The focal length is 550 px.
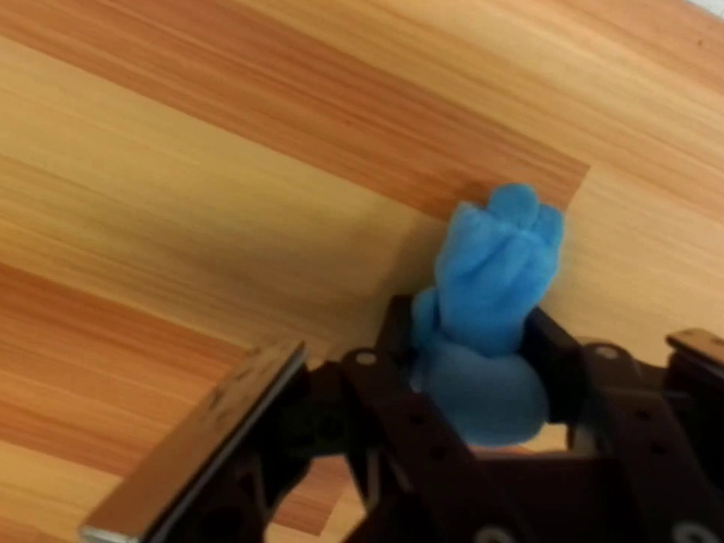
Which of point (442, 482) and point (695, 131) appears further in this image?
point (695, 131)

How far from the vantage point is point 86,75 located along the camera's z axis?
5.88 inches

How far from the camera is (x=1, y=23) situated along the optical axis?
145 mm

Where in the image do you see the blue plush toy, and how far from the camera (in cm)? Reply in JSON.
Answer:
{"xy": [497, 282], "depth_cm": 14.4}

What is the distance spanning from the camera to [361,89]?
15.1 centimetres

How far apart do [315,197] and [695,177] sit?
0.365 ft

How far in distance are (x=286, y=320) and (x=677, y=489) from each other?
12.0 cm

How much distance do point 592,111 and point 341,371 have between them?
10.1cm

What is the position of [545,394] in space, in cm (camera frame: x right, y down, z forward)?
(3.6, 2.4, 10.8)

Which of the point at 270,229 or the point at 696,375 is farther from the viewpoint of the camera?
the point at 270,229

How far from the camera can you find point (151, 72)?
0.489 feet

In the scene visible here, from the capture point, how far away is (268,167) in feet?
0.52

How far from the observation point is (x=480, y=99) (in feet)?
0.50

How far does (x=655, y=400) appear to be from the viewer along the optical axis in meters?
0.10

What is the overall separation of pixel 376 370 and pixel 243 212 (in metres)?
0.07

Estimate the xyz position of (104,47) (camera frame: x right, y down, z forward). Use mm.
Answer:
(-68, -59, 147)

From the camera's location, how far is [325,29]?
0.15m

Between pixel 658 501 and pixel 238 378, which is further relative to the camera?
pixel 238 378
